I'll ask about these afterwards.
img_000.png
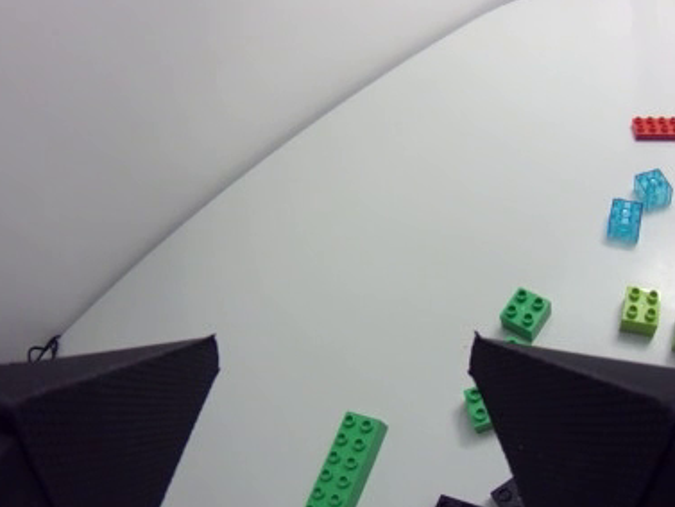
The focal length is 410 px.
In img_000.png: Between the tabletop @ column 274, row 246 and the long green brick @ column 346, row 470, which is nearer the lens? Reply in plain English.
The long green brick, I think.
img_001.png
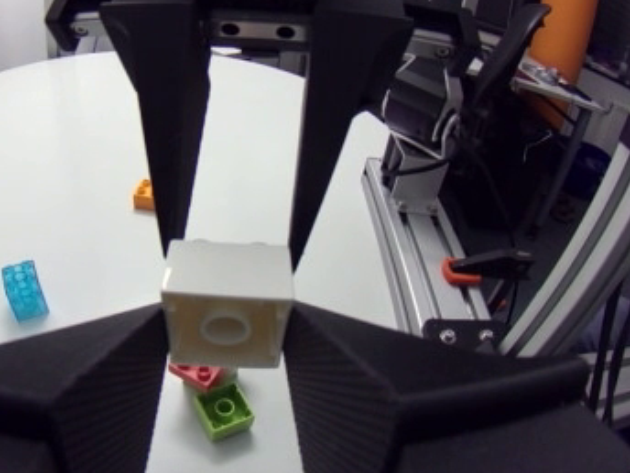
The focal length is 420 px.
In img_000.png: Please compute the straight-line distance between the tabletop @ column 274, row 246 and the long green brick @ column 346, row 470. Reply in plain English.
12.5 inches
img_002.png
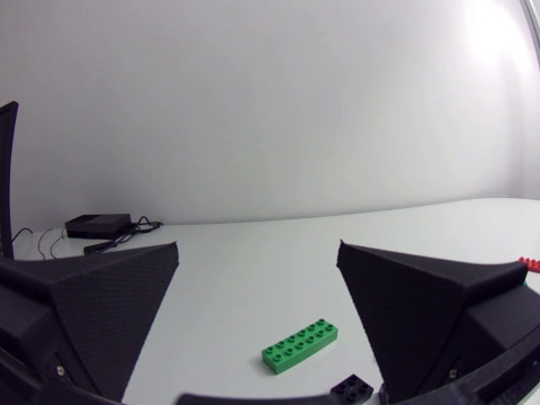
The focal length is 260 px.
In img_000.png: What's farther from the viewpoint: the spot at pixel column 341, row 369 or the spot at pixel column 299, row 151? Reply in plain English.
The spot at pixel column 299, row 151 lies farther out.
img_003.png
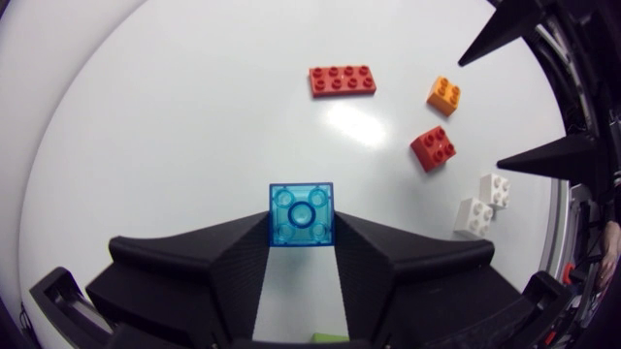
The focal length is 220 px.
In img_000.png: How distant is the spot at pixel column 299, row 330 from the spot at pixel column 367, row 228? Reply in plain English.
It's about 5.6 inches.
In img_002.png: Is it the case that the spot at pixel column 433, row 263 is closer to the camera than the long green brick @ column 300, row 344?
Yes
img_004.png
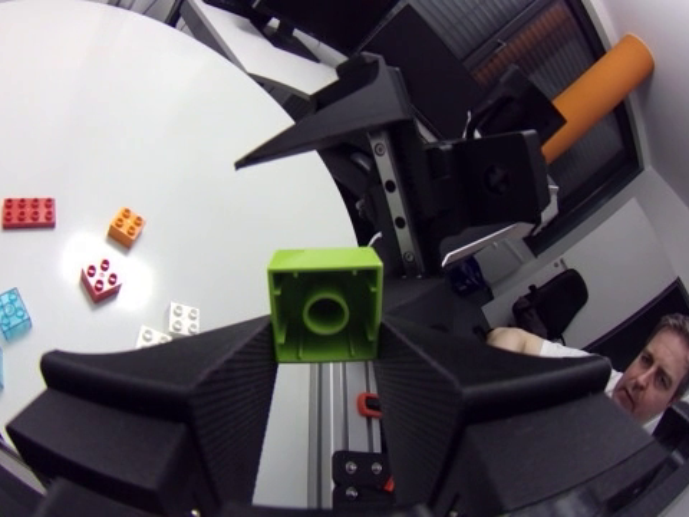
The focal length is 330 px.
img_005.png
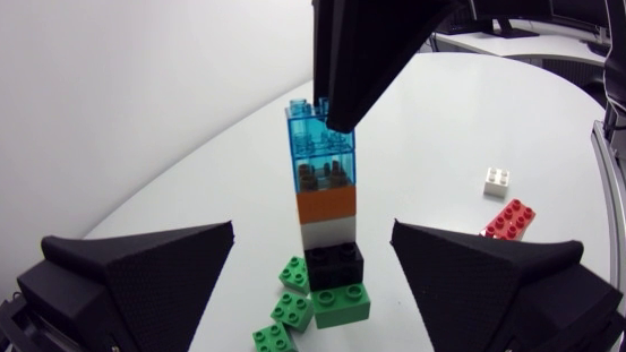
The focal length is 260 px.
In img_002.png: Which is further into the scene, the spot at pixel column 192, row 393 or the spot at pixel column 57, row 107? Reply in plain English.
The spot at pixel column 57, row 107 is more distant.
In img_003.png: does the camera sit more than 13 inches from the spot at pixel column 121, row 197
No
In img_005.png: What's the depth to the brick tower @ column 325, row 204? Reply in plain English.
It's roughly 5.2 inches from the lens.
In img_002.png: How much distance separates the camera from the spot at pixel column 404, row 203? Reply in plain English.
It's 31.5 inches away.
